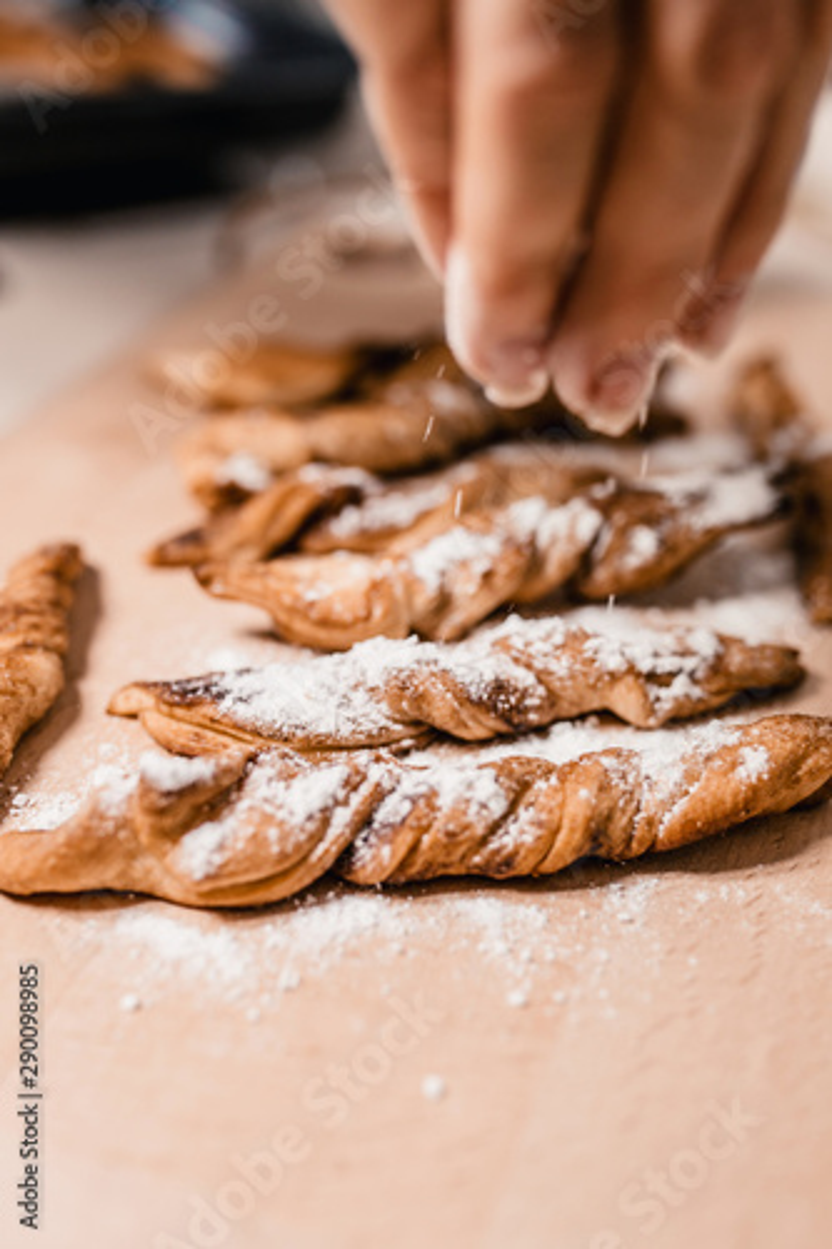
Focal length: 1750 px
Say whether the baked pastry located at column 460, row 688 is located less than 0.3m from the camera that shot this. Format: JSON
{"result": false}
Measure how far the baked pastry located at column 460, row 688 and the spot at pixel column 778, row 585 are from each other. [m] Format: JSON
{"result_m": 0.106}
What's the depth to the spot at pixel column 670, row 253 (m)? Format: JSON
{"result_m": 0.276}
what is distance of the spot at pixel column 56, row 967 to the camera
[m] Format: JSON
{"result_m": 0.331}
How far back from the lens is the spot at pixel column 386, row 433 (m)? Format: JSON
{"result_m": 0.470}
Under 0.28m from the camera, the spot at pixel column 778, row 585? Format: JSON
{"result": false}
